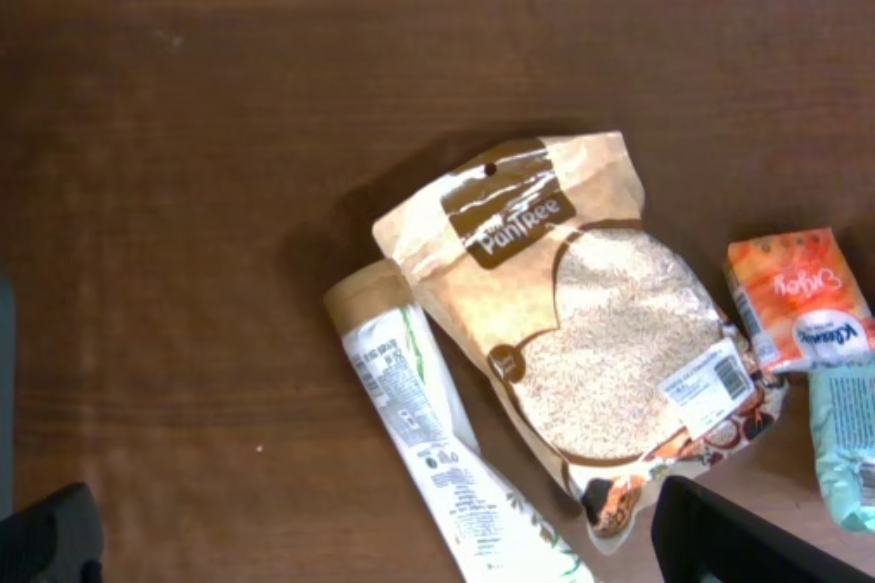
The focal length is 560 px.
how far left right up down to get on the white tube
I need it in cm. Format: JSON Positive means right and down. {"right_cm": 8.2, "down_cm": 19.1}
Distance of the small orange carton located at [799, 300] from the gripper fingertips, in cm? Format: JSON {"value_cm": 32.0}
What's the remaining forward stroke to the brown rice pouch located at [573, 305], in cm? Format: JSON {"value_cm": 22.8}
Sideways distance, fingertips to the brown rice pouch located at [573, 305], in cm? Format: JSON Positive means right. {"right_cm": 11.4}
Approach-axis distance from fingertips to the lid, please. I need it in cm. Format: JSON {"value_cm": 20.1}
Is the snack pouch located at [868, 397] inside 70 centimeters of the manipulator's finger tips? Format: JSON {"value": true}
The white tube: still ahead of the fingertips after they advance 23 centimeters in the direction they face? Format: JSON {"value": false}
